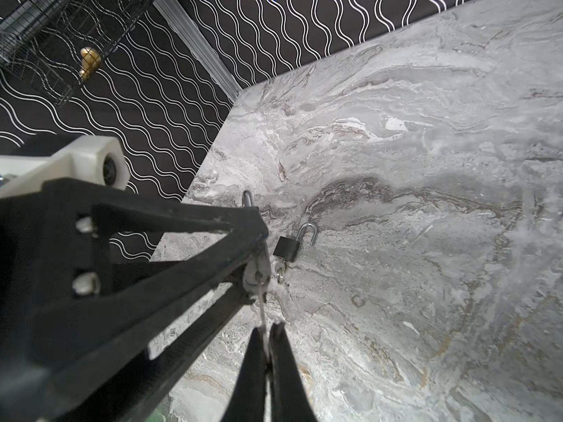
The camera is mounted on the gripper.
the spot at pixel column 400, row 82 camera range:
374 mm
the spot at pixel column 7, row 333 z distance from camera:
50 mm
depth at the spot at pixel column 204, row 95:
687 mm
